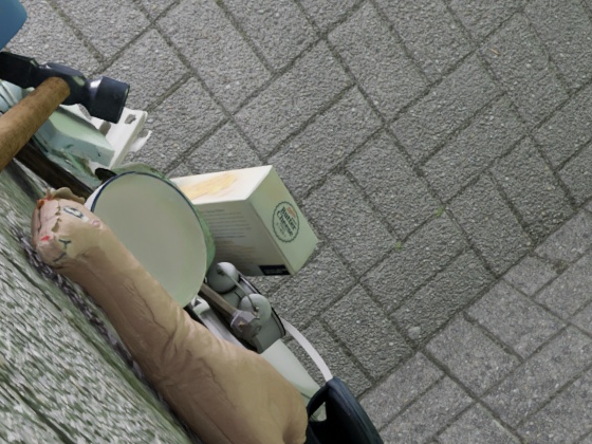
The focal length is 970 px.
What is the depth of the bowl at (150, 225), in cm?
95.1
